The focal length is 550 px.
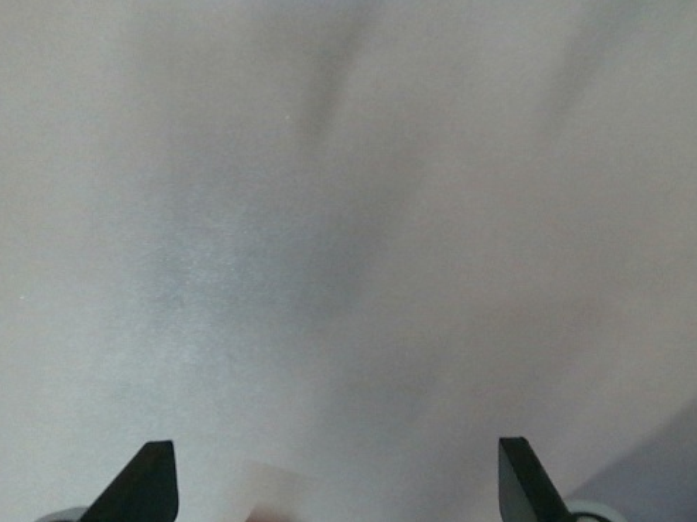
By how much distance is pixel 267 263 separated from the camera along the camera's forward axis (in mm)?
254

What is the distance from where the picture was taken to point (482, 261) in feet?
0.836

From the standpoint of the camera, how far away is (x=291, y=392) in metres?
0.291

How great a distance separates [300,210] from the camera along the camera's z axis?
242mm

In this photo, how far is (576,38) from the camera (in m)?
0.208

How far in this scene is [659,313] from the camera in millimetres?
270

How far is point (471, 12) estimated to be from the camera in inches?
8.01

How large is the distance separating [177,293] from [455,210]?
135 mm

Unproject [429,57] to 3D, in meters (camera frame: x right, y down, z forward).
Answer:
(0.032, -0.080, 0.211)

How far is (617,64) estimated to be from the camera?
0.698 feet

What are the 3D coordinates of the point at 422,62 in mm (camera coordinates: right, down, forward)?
(29, -78, 212)

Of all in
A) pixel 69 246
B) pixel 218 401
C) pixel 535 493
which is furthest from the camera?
pixel 218 401

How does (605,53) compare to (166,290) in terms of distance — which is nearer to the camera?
(605,53)

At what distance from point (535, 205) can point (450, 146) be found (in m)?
0.049

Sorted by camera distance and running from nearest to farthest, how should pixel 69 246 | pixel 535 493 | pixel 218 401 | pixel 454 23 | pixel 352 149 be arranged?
pixel 535 493 → pixel 454 23 → pixel 352 149 → pixel 69 246 → pixel 218 401

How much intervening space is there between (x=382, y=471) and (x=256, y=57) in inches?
9.29

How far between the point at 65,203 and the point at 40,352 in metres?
0.085

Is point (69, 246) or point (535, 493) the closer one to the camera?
point (535, 493)

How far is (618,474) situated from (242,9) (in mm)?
327

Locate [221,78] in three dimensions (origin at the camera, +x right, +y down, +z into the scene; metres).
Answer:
(-0.050, -0.072, 0.215)

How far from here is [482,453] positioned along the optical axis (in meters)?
0.315

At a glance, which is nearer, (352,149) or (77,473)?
(352,149)

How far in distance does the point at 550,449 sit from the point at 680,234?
0.144 m
